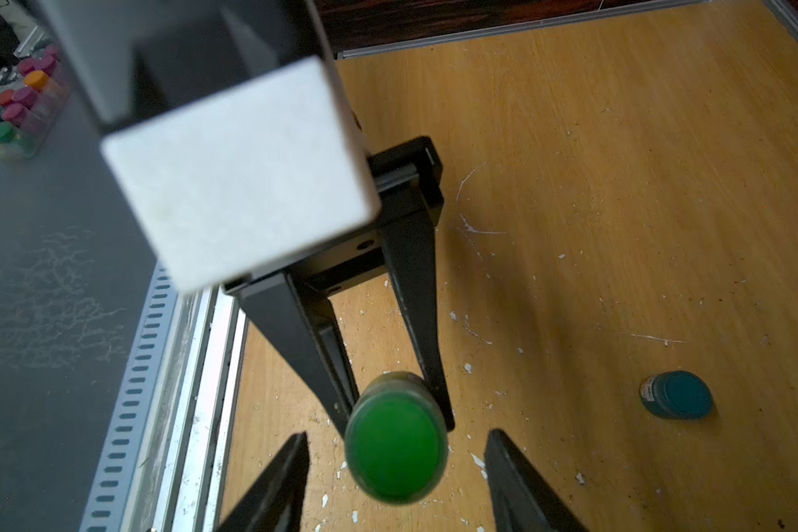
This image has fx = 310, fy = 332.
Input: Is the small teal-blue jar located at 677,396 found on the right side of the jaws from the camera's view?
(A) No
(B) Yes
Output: B
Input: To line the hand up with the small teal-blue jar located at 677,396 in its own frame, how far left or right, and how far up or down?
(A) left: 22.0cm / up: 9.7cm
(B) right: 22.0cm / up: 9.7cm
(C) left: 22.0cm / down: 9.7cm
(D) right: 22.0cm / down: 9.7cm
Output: D
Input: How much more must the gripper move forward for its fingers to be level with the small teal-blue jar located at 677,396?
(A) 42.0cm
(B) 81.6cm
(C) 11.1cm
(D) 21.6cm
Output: C
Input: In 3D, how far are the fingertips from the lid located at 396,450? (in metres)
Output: 0.003m.
